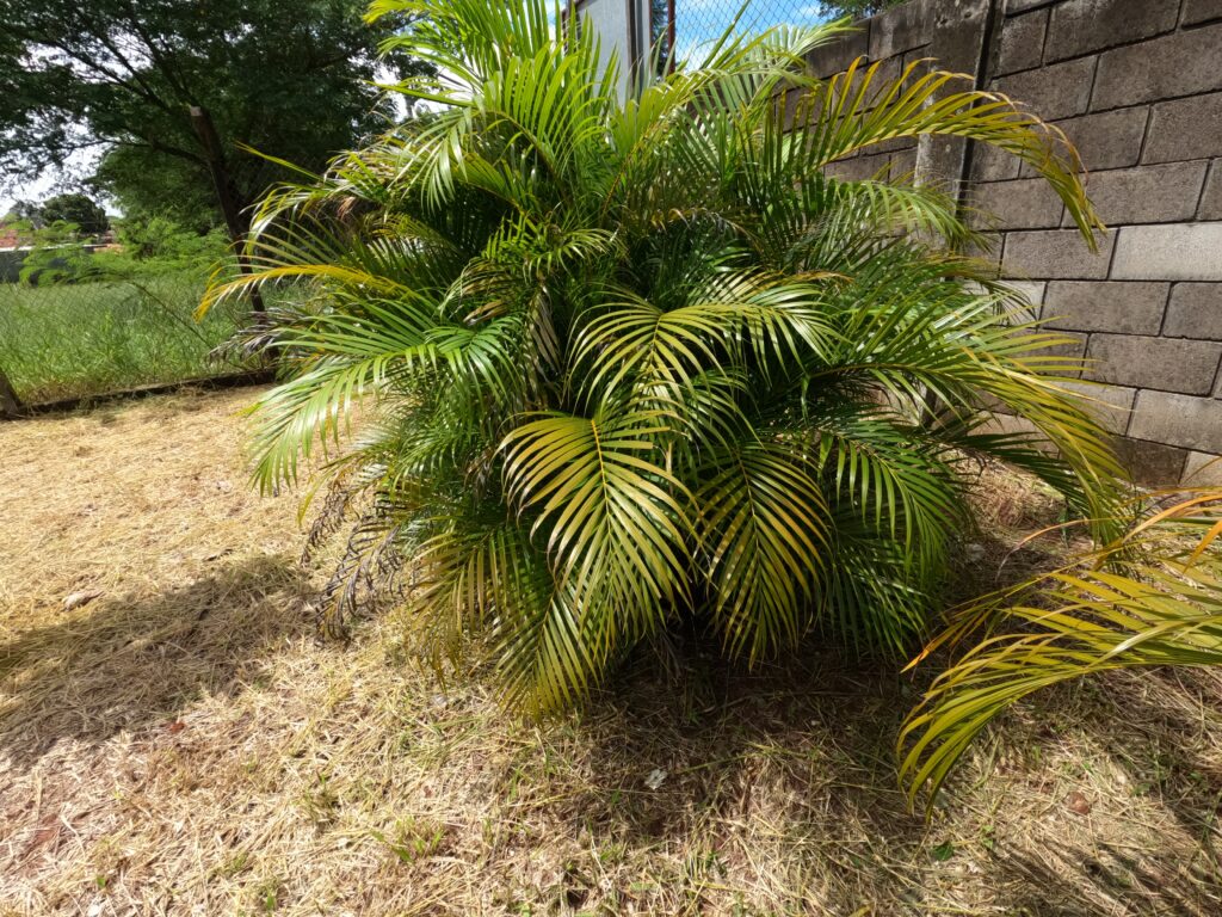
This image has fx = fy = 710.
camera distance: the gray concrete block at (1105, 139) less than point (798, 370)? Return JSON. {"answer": false}
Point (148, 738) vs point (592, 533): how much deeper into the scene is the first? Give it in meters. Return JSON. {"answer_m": 0.35}
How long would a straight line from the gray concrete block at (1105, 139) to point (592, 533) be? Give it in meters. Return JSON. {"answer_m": 1.91}
